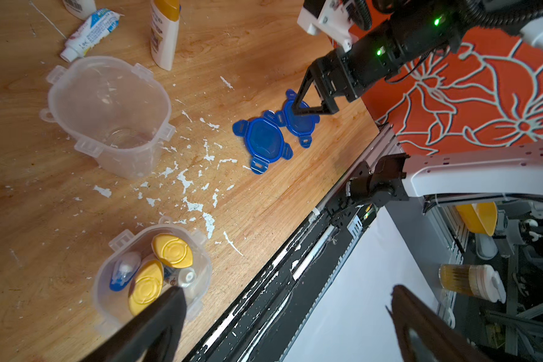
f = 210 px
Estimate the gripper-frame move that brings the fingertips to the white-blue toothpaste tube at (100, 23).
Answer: Left 10.3in, up 5.4in, forward 11.2in
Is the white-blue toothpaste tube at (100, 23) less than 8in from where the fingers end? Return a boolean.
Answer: False
